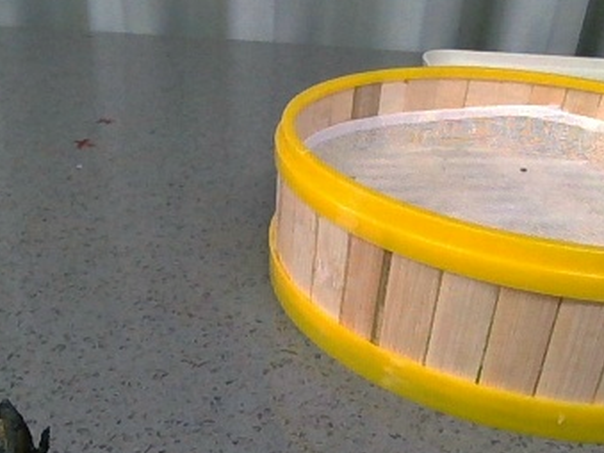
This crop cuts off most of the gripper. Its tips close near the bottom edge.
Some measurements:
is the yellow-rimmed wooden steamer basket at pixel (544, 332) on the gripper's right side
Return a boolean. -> True
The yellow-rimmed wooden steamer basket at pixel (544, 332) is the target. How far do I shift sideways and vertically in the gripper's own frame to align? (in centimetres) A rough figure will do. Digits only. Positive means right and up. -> [7, -4]
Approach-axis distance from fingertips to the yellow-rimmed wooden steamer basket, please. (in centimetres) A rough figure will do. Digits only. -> 10
